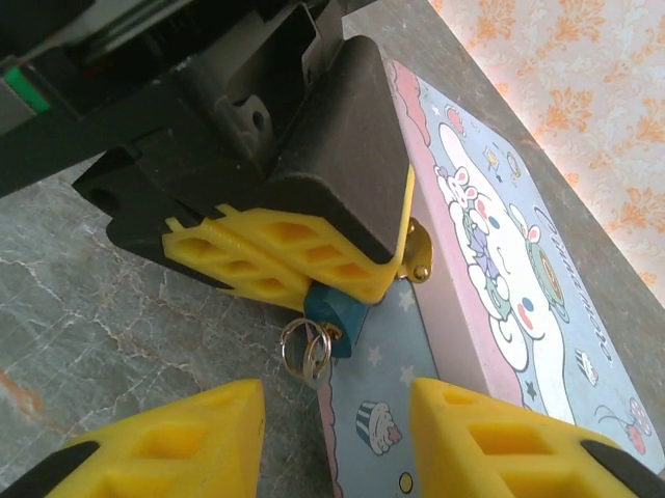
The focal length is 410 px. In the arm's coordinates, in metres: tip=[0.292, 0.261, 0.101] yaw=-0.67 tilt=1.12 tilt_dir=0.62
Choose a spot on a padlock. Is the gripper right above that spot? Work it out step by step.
Padlock: pixel (334, 310)
Spot straight below the gripper: (225, 444)
Error right in the picture ≈ 0.000 m
Error up in the picture ≈ 0.022 m
Picture right, in the arm's axes = (cos(yaw), sin(yaw)) = (cos(-0.67), sin(-0.67)) = (0.784, -0.621)
Picture up, in the arm's axes = (-sin(yaw), cos(yaw)) = (0.621, 0.784)
Move = error right × picture right + error up × picture up = 0.000 × (0.784, -0.621) + 0.022 × (0.621, 0.784) = (0.014, 0.017) m
New position = tip + move = (0.292, 0.261) + (0.014, 0.017) = (0.306, 0.278) m
Distance to move = √(0.014² + 0.017²) = 0.022 m
Lined up (within 0.02 m)? 0.022 ≥ 0.02, so no
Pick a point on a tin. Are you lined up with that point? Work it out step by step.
Tin: pixel (520, 311)
Spot straight below the gripper: (225, 444)
Error right in the picture ≈ 0.077 m
Error up in the picture ≈ 0.039 m
Picture right, in the arm's axes = (cos(yaw), sin(yaw)) = (cos(-0.67), sin(-0.67)) = (0.784, -0.621)
Picture up, in the arm's axes = (-sin(yaw), cos(yaw)) = (0.621, 0.784)
Move = error right × picture right + error up × picture up = 0.077 × (0.784, -0.621) + 0.039 × (0.621, 0.784) = (0.085, -0.017) m
New position = tip + move = (0.292, 0.261) + (0.085, -0.017) = (0.377, 0.244) m
Distance to move = √(0.085² + (-0.017)²) = 0.087 m
Lined up (within 0.02 m)? 0.087 ≥ 0.02, so no
